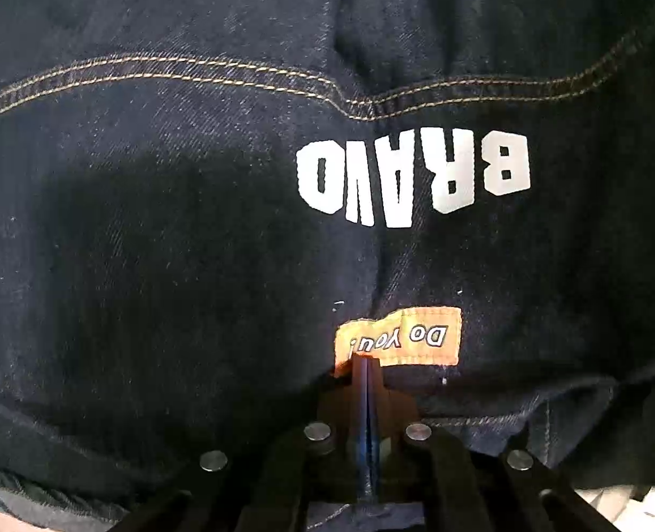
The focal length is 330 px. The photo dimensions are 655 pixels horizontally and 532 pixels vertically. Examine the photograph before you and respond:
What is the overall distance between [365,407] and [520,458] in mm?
45

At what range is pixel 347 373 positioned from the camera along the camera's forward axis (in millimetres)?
110

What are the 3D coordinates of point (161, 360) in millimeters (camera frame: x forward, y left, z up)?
(84, 49, -27)

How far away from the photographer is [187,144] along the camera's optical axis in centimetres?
9.5

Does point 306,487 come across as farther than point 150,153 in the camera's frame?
No

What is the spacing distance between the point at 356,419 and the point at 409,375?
45mm

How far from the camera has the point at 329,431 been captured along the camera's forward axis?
74 mm

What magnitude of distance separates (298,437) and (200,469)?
2.6 cm

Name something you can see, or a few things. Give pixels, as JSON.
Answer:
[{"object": "stiff dark denim jacket", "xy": [200, 180]}]

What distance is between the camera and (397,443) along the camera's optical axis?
0.231ft

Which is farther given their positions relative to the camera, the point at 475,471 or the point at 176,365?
the point at 176,365

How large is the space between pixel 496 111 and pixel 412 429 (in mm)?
113

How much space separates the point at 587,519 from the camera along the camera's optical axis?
3.4 centimetres

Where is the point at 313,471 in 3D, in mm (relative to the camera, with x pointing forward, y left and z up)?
(65, 4, -48)

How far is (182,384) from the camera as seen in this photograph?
0.278 ft

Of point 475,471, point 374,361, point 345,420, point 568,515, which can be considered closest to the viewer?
point 568,515

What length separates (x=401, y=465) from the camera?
0.211 feet

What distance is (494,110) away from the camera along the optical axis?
10.2 cm
